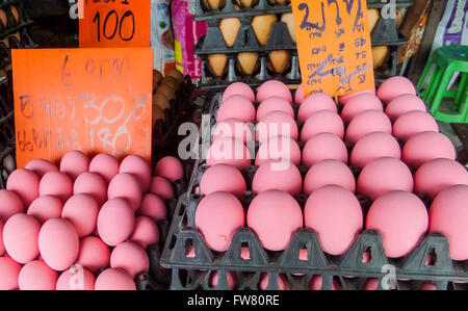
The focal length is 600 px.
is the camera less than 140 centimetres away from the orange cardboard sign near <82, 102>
yep
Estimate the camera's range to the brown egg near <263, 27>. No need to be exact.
Approximately 81 centimetres.
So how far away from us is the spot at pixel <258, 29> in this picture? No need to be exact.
Looks like 81 centimetres.
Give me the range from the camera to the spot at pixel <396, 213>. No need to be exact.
57 centimetres from the camera.
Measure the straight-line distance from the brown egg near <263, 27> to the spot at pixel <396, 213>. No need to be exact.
My estimate is 35 centimetres.
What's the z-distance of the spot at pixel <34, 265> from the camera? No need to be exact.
Depth: 63 centimetres.
